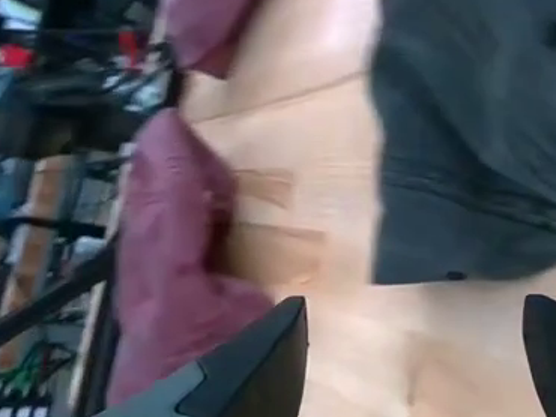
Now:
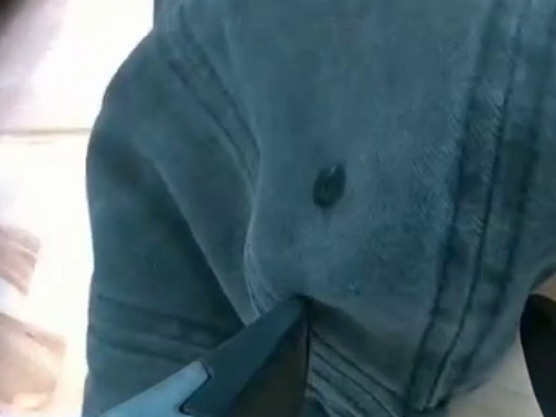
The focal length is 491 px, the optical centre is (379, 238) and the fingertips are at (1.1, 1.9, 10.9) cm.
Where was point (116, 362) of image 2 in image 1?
[405, 199]
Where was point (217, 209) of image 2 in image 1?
[462, 88]
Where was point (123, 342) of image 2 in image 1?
[409, 184]
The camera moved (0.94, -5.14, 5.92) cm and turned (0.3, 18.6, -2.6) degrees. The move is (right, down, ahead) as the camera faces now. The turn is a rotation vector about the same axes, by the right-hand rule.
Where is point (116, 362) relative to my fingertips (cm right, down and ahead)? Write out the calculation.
In image 1: (405, 199)
Lens distortion: small
Corrected for the turn = (405, 199) rotated by (-0.3, -18.6, 2.6) degrees = (244, 198)
Shift in y = 198 - 362 = -164 px
Pixels from centre = 198 - 238 = -40 px
Depth = (focal length * move down - pixels from centre * move ahead) / shift = (491 * (-5.14) - (-40) * 5.92) / (-164) = (-2523.74 - (-236.8)) / (-164) = -2286.94 / (-164) = 13.9 cm
Right of the camera = (x - centre x) * depth / focal length = (116 - 379) * 13.9 / 491 = -7.4 cm
Down from the camera = (y - centre y) * depth / focal length = (362 - 238) * 13.9 / 491 = 3.5 cm
Offset = (right, down, depth) - fingertips = (-7.4, 3.5, 13.9) - (1.1, 1.9, 10.9) = (-8.5, 1.6, 3.0) cm
Would the fingertips close on that exact spot? no
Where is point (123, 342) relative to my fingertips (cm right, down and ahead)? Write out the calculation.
In image 1: (409, 184)
Lens distortion: small
Corrected for the turn = (409, 184) rotated by (-0.3, -18.6, 2.6) degrees = (249, 183)
Shift in y = 183 - 342 = -159 px
Pixels from centre = 183 - 238 = -55 px
Depth = (focal length * move down - pixels from centre * move ahead) / shift = (491 * (-5.14) - (-55) * 5.92) / (-159) = (-2523.74 - (-325.6)) / (-159) = -2198.14 / (-159) = 13.8 cm
Right of the camera = (x - centre x) * depth / focal length = (123 - 379) * 13.8 / 491 = -7.2 cm
Down from the camera = (y - centre y) * depth / focal length = (342 - 238) * 13.8 / 491 = 2.9 cm
Offset = (right, down, depth) - fingertips = (-7.2, 2.9, 13.8) - (1.1, 1.9, 10.9) = (-8.3, 1.0, 2.9) cm
Would the fingertips close on that exact spot? no
